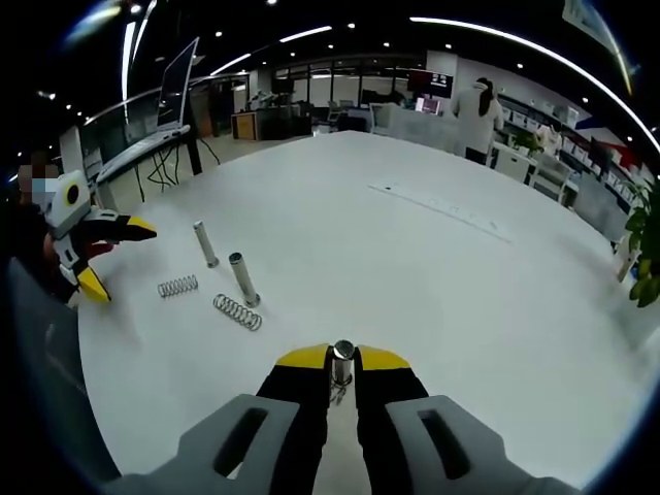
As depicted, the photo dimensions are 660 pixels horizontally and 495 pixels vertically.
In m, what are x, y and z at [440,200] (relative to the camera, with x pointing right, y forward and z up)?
(0.202, 0.391, 0.102)

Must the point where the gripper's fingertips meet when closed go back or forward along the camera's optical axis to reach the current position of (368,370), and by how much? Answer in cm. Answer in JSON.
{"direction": "back", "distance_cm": 4.0}

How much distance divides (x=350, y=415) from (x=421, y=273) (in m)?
0.168

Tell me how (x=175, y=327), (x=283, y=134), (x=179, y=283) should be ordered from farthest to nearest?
(x=283, y=134) > (x=179, y=283) > (x=175, y=327)

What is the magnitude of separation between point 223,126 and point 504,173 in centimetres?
637.0

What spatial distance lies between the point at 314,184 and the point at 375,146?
0.424 meters

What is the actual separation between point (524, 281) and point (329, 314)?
0.897ft

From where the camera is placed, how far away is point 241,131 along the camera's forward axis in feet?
13.863

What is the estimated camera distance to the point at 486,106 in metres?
1.393

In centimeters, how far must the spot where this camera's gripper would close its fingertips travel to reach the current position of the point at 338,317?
6.6

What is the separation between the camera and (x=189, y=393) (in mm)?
118

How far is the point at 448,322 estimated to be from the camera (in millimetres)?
185

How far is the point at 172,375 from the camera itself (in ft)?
0.412

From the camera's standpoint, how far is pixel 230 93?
4.267 meters

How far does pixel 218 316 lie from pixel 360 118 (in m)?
4.616

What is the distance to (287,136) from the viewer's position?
432.7 centimetres

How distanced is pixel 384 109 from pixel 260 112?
310.4 centimetres

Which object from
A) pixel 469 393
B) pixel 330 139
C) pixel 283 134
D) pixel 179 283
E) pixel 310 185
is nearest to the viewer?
pixel 469 393

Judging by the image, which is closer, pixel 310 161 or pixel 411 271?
pixel 411 271

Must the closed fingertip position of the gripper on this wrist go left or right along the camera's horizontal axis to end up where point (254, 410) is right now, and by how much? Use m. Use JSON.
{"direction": "left", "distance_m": 0.032}

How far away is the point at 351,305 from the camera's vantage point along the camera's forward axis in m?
0.201

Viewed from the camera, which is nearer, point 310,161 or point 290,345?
point 290,345

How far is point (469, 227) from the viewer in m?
0.320

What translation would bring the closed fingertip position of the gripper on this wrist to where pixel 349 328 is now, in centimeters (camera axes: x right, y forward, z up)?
(0.5, 5.7, -0.5)

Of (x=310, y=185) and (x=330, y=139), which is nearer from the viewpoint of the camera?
(x=310, y=185)

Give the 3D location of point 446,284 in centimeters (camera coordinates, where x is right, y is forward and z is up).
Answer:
(12.1, 22.4, -3.6)

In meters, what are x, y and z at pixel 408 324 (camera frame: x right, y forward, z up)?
(0.064, 0.185, -0.066)
